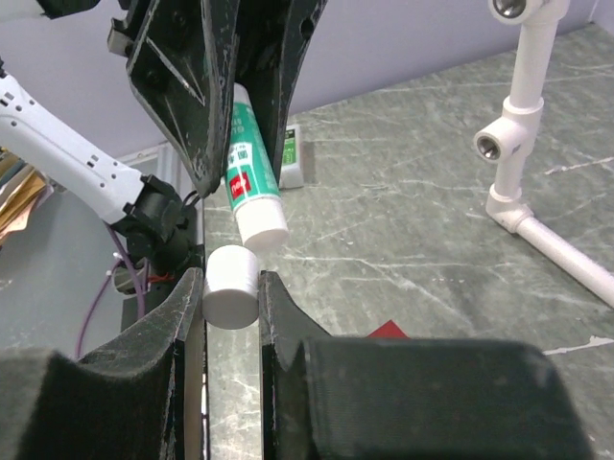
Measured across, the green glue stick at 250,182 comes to 17 mm.
